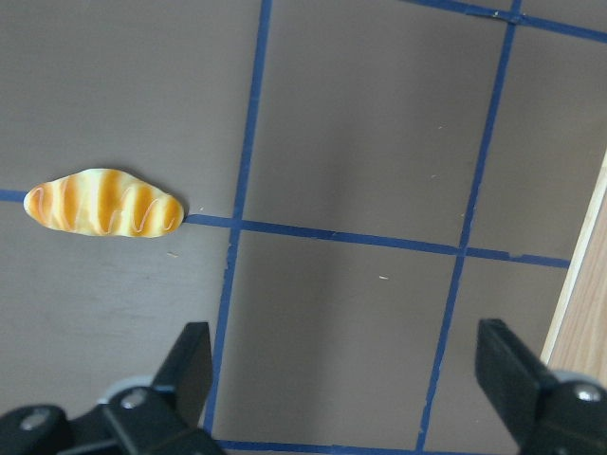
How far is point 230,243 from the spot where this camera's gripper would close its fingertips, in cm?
30.0

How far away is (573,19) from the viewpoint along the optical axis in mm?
444

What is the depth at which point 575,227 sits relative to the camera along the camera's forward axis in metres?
0.48

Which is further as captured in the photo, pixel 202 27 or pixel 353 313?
pixel 353 313

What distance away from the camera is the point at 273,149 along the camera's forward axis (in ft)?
1.42

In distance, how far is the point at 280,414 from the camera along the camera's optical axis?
0.48 meters

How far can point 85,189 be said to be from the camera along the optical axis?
39.1 centimetres

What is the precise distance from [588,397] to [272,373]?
40.6 cm

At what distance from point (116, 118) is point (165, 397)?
36.6cm

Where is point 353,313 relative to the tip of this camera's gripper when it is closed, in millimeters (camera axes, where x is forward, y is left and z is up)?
(312, -33, -54)

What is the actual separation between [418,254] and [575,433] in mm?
387

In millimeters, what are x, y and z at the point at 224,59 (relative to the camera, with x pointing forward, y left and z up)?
(414, 81, 156)

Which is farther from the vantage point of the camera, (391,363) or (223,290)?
(391,363)

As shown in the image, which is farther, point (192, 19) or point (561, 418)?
point (192, 19)

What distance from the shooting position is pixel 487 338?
5.35 inches

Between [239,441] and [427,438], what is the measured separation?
0.21 m

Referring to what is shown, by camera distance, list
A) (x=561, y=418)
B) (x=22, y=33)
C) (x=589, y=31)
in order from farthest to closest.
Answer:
1. (x=589, y=31)
2. (x=22, y=33)
3. (x=561, y=418)

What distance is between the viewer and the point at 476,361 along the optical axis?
0.15 metres

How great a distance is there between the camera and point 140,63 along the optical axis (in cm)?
40.7

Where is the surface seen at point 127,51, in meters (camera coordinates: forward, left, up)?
(0.404, 0.168, 0.159)

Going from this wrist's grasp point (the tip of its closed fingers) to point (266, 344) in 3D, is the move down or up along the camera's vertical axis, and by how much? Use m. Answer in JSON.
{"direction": "down", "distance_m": 0.086}

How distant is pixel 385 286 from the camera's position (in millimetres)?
470

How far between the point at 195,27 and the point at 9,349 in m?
0.36

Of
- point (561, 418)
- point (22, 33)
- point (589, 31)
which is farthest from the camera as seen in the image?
point (589, 31)

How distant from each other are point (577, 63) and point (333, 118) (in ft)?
0.85

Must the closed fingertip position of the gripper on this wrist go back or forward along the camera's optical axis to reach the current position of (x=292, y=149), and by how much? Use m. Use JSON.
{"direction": "forward", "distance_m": 0.276}

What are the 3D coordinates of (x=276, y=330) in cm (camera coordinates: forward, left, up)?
(46.5, 3.7, -10.9)
